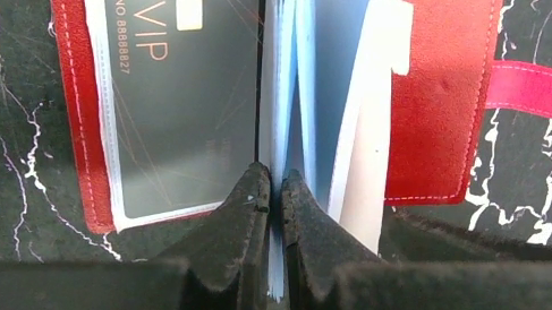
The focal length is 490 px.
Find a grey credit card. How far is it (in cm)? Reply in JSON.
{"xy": [183, 25], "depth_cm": 16.1}
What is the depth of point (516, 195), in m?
0.267
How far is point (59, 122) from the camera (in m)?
0.170
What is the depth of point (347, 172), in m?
0.128
